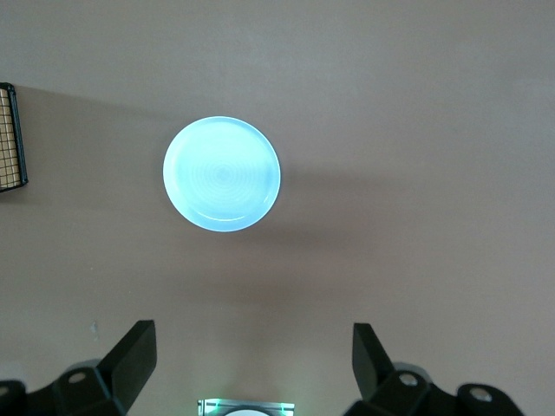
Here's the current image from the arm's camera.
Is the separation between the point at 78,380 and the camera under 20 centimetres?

Yes.

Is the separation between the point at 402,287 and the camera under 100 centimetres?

Yes.

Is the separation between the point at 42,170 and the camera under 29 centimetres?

No.

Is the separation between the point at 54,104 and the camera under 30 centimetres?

No.

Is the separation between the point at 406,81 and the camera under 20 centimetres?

No.

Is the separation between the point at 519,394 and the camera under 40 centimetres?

No.

